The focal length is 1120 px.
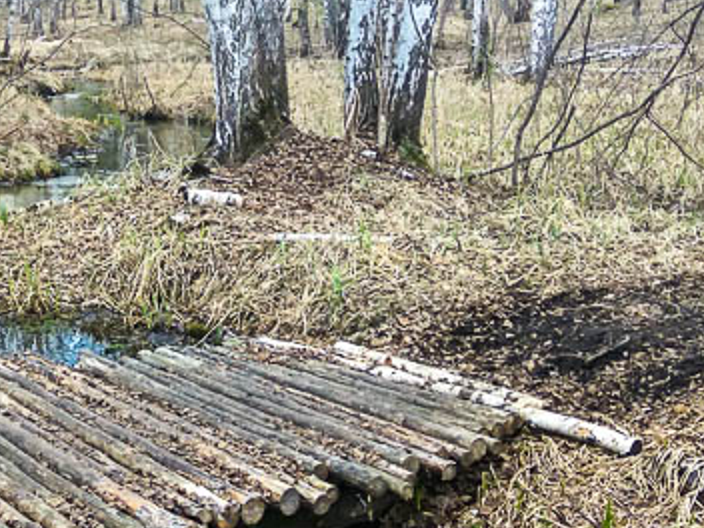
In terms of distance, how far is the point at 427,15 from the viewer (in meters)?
11.4

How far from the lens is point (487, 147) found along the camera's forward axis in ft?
41.2

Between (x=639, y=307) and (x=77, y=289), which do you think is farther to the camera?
(x=77, y=289)

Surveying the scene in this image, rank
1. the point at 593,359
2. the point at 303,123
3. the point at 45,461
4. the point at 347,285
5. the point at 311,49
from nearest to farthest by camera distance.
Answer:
the point at 45,461
the point at 593,359
the point at 347,285
the point at 303,123
the point at 311,49

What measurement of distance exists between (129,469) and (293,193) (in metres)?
5.30

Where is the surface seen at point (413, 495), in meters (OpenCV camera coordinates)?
(0.30, 1.15, 5.62)

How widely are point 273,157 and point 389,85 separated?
1.63 m

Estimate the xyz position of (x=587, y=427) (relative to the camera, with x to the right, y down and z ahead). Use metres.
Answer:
(1.20, 0.85, 6.03)

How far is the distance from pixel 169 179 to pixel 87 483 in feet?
19.9

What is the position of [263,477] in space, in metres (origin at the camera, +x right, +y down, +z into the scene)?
(-0.42, 1.01, 5.26)

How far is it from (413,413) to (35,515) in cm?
234

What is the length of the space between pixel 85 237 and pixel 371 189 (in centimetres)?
266

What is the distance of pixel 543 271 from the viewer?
8307 millimetres

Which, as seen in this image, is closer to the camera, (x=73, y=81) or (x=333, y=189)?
(x=333, y=189)

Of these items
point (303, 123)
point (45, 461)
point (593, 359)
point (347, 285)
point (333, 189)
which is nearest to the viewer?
point (45, 461)

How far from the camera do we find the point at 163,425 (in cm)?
585

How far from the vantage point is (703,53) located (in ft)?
57.9

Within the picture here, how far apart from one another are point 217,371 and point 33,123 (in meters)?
11.8

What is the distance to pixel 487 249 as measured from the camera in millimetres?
8784

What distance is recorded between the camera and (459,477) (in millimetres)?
5940

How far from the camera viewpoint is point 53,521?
458 centimetres

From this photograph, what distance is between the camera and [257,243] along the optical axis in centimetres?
889

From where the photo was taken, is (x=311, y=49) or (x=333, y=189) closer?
(x=333, y=189)
